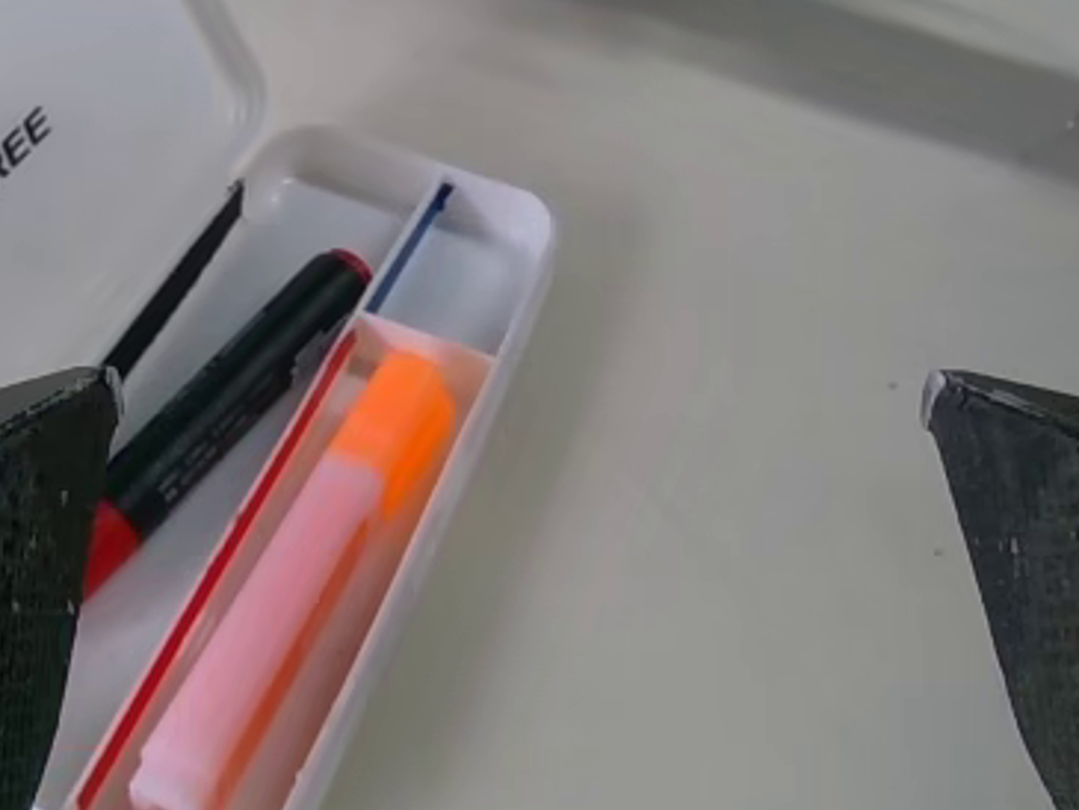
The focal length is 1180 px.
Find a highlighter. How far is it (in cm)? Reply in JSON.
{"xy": [391, 438], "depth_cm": 25.5}
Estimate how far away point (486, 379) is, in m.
0.273
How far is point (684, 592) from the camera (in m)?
0.264
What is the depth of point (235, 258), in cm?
31.3
